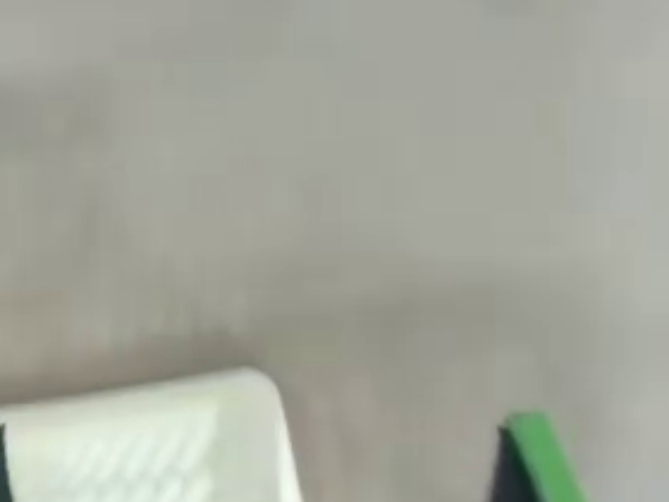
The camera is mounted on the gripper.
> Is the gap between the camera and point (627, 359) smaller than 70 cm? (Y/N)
Y
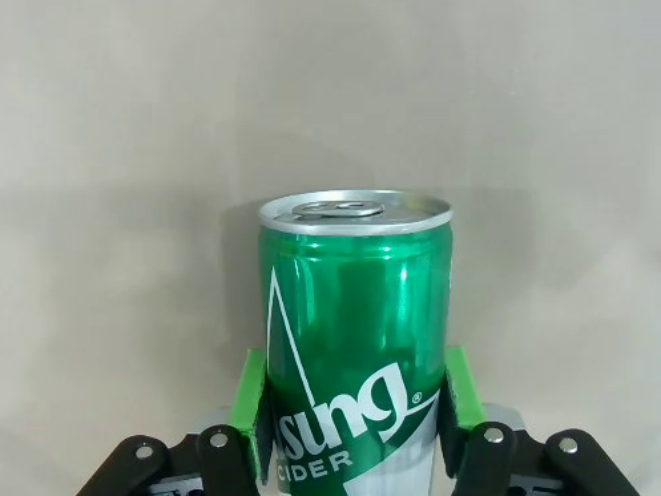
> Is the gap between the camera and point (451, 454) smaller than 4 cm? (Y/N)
N
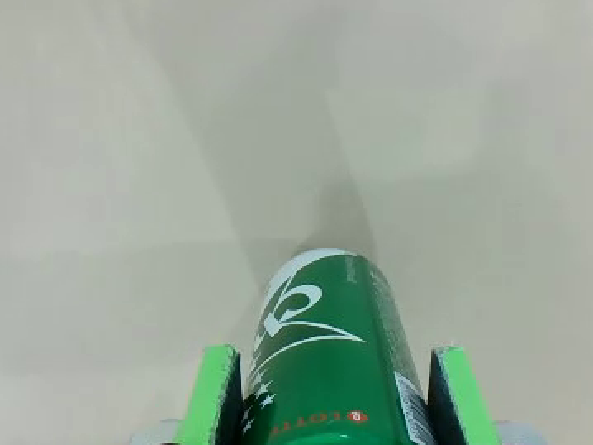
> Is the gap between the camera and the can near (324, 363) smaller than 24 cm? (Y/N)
Y
